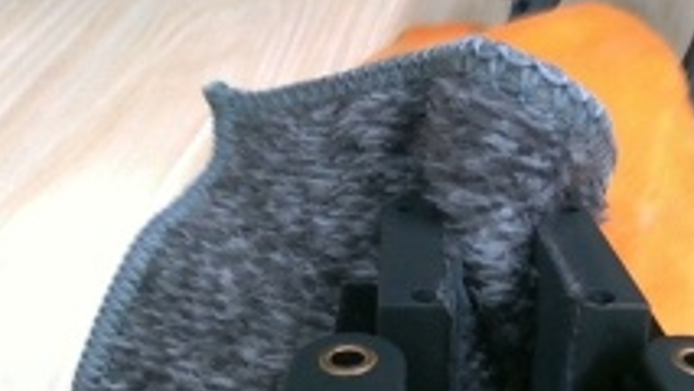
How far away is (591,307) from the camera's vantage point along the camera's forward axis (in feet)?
0.238

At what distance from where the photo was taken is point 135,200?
0.756ft

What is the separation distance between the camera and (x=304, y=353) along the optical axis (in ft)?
0.236

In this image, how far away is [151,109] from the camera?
10.00 inches

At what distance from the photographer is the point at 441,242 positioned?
8.9 centimetres

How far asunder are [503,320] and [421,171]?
2.4 cm

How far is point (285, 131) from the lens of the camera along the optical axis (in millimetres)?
117

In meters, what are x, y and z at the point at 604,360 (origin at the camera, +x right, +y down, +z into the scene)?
(0.028, 0.018, 0.073)

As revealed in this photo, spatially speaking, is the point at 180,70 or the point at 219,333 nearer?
the point at 219,333

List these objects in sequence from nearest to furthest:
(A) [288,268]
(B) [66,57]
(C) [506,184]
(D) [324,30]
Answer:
1. (C) [506,184]
2. (A) [288,268]
3. (B) [66,57]
4. (D) [324,30]

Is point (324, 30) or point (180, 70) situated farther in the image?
point (324, 30)

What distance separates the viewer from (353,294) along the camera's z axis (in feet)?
0.314

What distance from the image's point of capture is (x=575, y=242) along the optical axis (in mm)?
86

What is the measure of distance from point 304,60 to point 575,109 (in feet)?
0.642

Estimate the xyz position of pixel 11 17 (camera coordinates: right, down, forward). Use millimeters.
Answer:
(-123, -66, 274)

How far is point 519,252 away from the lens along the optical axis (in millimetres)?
92

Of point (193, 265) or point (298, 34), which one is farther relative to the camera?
point (298, 34)

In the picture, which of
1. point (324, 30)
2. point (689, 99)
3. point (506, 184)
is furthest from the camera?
point (324, 30)

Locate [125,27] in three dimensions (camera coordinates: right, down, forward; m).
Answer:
(-0.083, -0.064, 0.277)

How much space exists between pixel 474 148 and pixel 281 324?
0.042 metres

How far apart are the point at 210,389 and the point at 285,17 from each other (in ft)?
0.664

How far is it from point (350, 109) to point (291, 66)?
0.559 ft

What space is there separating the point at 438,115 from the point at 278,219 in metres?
0.034
